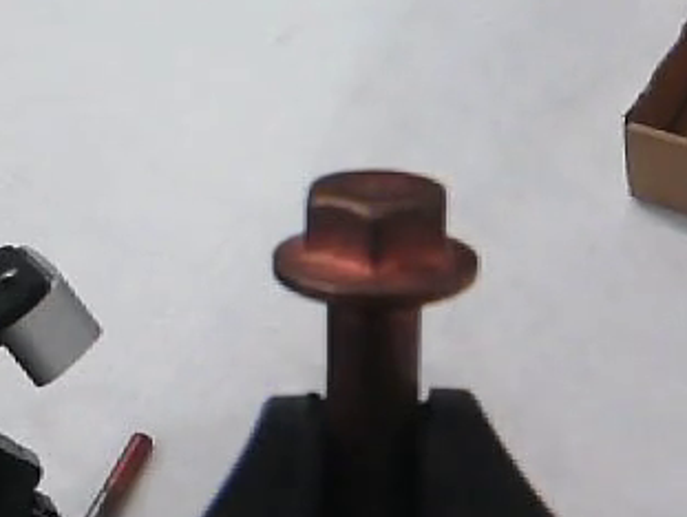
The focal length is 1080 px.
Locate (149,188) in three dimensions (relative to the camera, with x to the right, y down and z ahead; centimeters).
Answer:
(-10.3, -3.7, 57.6)

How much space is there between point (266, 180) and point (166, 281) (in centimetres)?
7.2

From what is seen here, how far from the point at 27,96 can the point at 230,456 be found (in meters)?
0.280

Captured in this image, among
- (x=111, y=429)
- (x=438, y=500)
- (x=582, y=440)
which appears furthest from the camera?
(x=111, y=429)

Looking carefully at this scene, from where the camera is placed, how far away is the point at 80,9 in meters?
0.674

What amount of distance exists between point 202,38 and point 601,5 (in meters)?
0.231

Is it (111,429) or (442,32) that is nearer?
(111,429)

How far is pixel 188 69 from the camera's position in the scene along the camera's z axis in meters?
0.619

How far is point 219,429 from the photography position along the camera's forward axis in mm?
487

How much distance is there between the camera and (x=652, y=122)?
1.581ft

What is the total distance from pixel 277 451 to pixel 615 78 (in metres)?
0.476

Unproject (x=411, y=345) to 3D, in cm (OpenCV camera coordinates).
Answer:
(0.6, 0.8, 10.1)

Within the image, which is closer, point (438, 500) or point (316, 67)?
point (438, 500)

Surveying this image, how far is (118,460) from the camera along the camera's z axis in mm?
491

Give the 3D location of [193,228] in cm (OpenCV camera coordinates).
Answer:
(-7.6, -1.5, 55.3)

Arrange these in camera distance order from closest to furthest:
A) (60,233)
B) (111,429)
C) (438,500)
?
(438,500), (111,429), (60,233)

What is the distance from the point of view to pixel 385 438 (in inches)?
4.01

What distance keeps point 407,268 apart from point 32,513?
24.9cm

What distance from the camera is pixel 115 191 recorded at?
0.581 meters

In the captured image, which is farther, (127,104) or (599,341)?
(127,104)

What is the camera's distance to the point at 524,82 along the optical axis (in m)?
0.551

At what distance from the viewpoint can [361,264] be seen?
0.315 ft

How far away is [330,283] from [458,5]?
52.3 cm
